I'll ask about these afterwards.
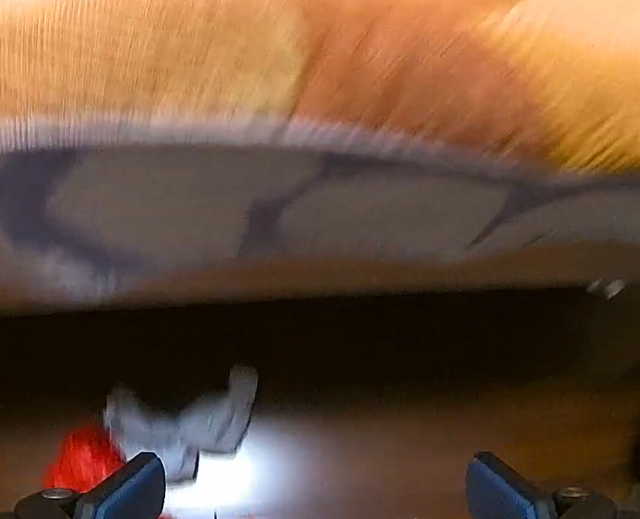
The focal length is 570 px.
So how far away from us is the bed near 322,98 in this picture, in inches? 7.8 inches
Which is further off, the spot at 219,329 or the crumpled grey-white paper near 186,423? The spot at 219,329
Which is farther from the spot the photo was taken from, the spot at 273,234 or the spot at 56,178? The spot at 273,234
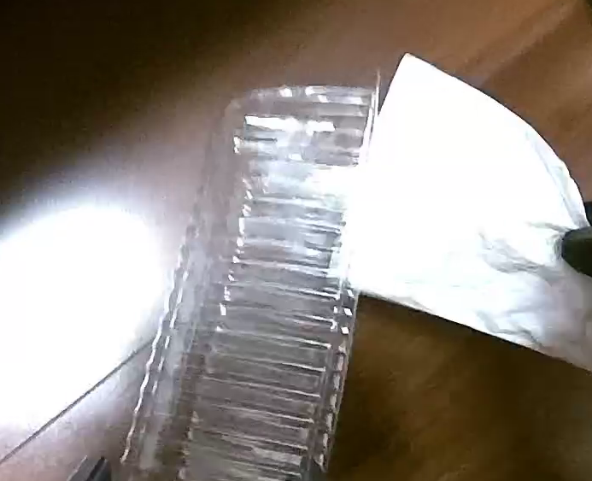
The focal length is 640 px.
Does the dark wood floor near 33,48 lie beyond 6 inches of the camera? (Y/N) Y
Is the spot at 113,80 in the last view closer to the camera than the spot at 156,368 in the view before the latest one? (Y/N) Y
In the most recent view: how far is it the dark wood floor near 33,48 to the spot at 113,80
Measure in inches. 1.6 inches
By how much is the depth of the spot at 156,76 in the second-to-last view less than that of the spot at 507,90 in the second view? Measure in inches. 5.6 inches
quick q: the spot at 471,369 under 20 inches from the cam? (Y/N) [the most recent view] Y
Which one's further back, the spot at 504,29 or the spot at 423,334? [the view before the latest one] The spot at 423,334
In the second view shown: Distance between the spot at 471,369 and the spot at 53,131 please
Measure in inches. 8.9 inches
